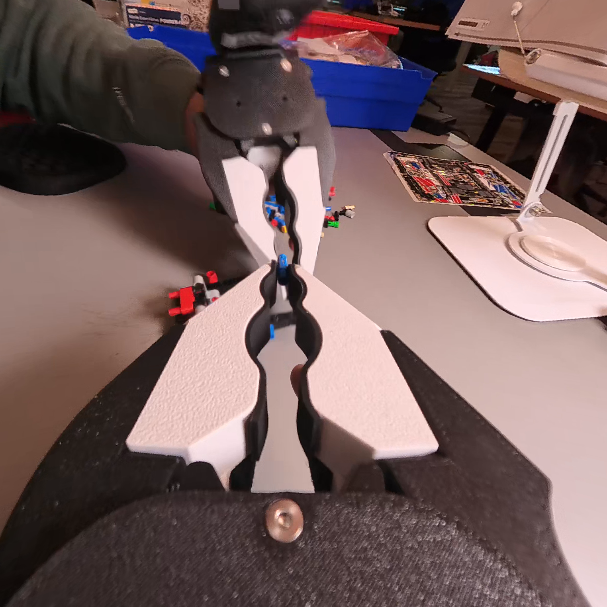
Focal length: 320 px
### Which one's further back, the spot at column 419, row 226 or the spot at column 165, row 591? Answer in a sentence.
Of the spot at column 419, row 226 and the spot at column 165, row 591, the camera is farther from the spot at column 419, row 226.

### Distance from camera to the spot at column 290, row 297 minus distance to the spot at column 314, row 354: what is it? Answer in a sentence.
The extra depth of the spot at column 290, row 297 over the spot at column 314, row 354 is 3.3 centimeters.

### Estimate the camera's range to the spot at column 200, row 392. Answer in a sentence.
The depth of the spot at column 200, row 392 is 7.4 centimeters.

### How much distance separates the camera from the spot at column 471, row 80? Answer in a sentence.
The distance from the camera to the spot at column 471, row 80 is 458.7 centimeters.

### Depth estimate for the spot at column 559, row 178, please. Answer in a sentence.
Looking through the camera, the spot at column 559, row 178 is about 188.3 centimeters away.

